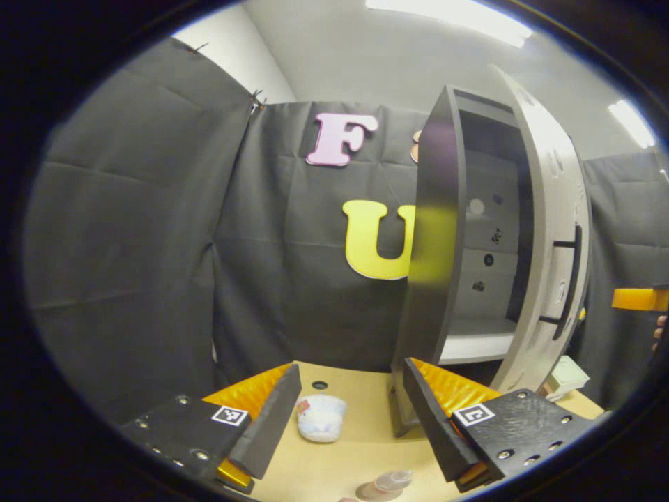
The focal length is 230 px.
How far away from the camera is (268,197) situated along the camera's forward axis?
2.823ft

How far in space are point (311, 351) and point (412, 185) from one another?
87.7 cm

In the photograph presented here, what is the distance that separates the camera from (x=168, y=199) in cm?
58.4

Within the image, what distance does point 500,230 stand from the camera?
1.906 ft

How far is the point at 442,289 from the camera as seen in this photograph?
355mm

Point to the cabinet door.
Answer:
(552, 265)

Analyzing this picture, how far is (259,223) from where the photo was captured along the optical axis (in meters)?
0.84

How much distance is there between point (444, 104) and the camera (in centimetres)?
35.7

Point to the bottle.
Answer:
(389, 481)

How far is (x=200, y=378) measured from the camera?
65.6cm

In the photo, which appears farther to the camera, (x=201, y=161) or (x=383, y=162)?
(x=383, y=162)

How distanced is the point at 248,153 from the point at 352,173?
47.9 cm

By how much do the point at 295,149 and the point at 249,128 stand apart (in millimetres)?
294

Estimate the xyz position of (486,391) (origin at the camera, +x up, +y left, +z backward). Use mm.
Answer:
(-86, -80, -75)

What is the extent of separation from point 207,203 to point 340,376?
3.055 ft

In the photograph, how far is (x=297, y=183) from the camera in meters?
0.86

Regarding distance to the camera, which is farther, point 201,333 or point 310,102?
point 310,102

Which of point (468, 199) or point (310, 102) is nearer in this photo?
point (468, 199)

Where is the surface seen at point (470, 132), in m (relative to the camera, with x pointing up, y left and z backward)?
(0.375, -0.365, -0.445)
